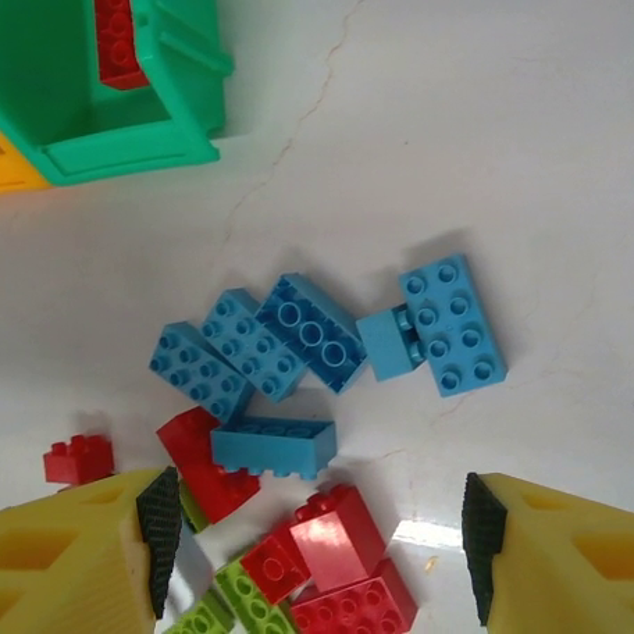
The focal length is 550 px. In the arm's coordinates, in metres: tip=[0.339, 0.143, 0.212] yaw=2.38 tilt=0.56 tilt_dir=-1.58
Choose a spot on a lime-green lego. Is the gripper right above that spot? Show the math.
Lime-green lego: pixel (241, 598)
Going straight down, the gripper lands at: (467, 348)
Error right in the image ≈ -0.133 m
Error up in the image ≈ -0.167 m
Image right, in the arm's axes = (cos(yaw), sin(yaw)) = (cos(2.38), sin(2.38)) = (-0.724, 0.690)
Image up, in the arm's axes = (-sin(yaw), cos(yaw)) = (-0.690, -0.724)
Move = error right × image right + error up × image up = -0.133 × (-0.724, 0.690) + (-0.167) × (-0.690, -0.724) = (0.212, 0.029) m
Target = tip + move = (0.339, 0.143) + (0.212, 0.029) = (0.551, 0.172) m
Length of the move = √(0.212² + 0.029²) = 0.214 m
Lined up (within 0.02 m)? 0.214 ≥ 0.02, so no
